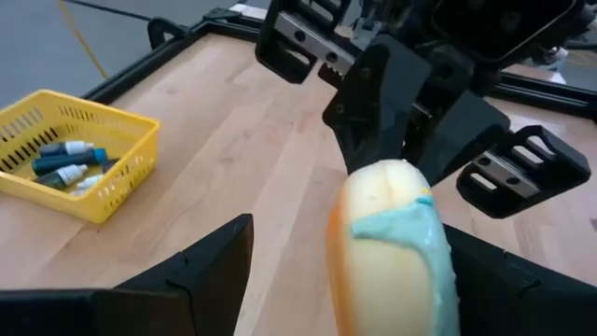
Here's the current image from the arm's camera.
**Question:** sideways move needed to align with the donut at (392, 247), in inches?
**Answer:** It's 0.5 inches to the right.

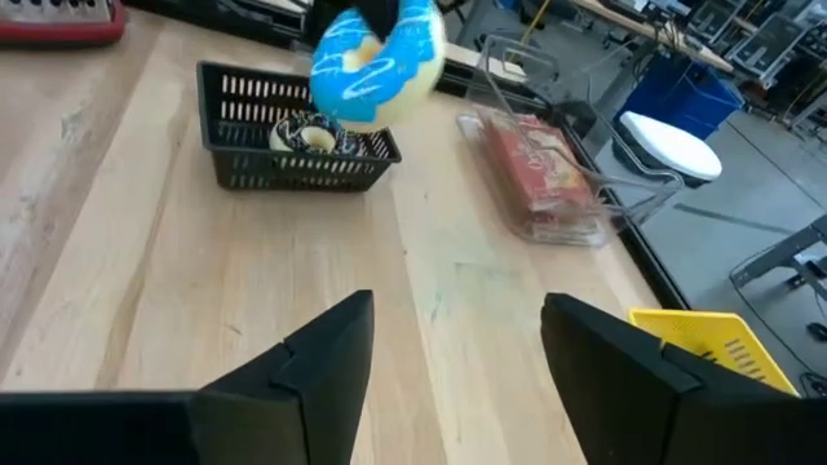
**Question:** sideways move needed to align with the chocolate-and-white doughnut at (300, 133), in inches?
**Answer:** It's 4.4 inches to the left.

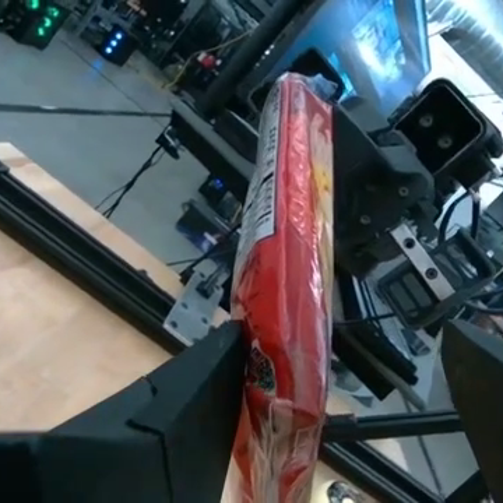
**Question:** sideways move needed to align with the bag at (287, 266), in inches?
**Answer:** It's 0.5 inches to the left.

